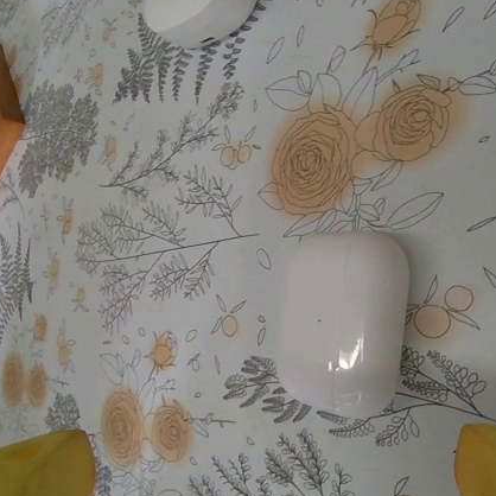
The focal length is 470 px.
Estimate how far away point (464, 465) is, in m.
0.091
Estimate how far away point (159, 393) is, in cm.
23.1
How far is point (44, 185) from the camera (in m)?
0.338
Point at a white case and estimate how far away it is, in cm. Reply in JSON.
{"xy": [343, 322], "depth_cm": 14.2}
